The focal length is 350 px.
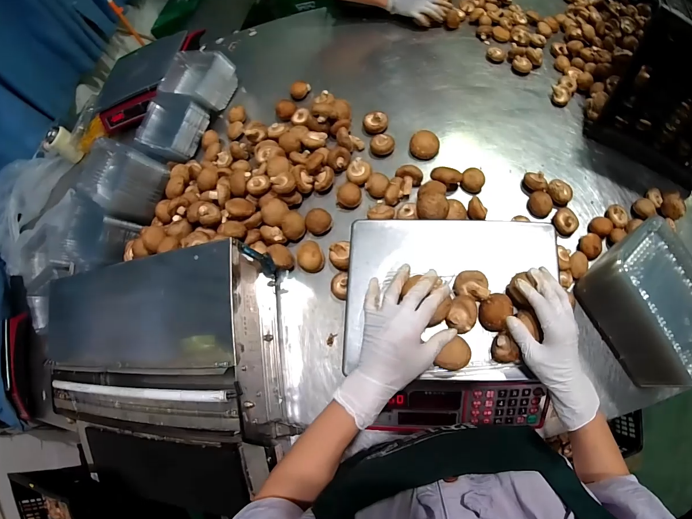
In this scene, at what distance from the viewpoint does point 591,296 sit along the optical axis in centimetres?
45.7

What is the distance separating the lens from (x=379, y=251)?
0.492 m

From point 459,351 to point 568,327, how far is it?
0.438ft

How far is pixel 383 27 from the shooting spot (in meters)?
0.742

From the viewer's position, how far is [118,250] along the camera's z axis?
624 millimetres

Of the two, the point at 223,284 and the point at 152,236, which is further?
the point at 152,236

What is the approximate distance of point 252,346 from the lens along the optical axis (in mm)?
480

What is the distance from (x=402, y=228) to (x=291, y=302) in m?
0.244

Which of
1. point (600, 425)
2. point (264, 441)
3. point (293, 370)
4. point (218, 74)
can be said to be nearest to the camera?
point (600, 425)

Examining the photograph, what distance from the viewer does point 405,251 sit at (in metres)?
0.488

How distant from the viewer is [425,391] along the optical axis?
1.482 ft

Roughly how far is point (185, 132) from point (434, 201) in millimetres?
547

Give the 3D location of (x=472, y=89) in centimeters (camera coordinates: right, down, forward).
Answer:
(26.1, -36.6, 65.4)

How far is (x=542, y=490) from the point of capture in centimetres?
21.0

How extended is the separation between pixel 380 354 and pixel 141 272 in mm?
391

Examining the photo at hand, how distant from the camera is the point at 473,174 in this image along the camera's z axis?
56.7cm

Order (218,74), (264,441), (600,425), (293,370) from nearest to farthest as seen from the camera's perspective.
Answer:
(600,425)
(264,441)
(293,370)
(218,74)

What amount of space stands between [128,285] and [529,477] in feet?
1.912

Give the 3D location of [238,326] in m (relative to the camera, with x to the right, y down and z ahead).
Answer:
(-0.145, 0.088, 0.453)

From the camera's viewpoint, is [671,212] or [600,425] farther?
[671,212]

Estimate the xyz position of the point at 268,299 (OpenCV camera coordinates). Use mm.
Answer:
(-128, 64, 571)

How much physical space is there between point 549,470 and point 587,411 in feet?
0.444

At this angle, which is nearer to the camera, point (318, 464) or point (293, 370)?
point (318, 464)
